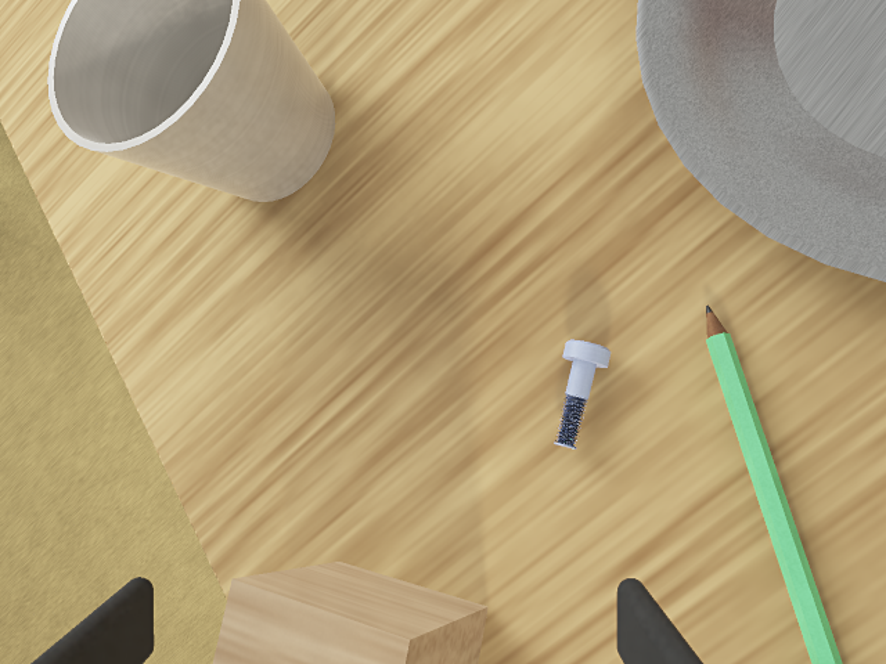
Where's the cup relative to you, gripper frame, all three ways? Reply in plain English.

10.9 centimeters to the left, 17.3 centimeters up and 14.6 centimeters forward in the gripper frame.

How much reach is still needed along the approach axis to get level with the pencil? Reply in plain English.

Looks like 5.0 centimeters.

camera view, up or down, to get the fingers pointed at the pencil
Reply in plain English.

The answer is up.

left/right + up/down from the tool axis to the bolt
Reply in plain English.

5.8 centimeters to the right and 4.5 centimeters up to line up with the bolt.

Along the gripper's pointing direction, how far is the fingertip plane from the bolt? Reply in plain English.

Looks like 7.6 centimeters.

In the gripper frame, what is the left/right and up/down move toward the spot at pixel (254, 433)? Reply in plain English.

Go 6.6 centimeters to the left and 1.9 centimeters up.

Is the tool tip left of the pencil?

yes

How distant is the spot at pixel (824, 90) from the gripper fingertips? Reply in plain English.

The gap is 20.8 centimeters.

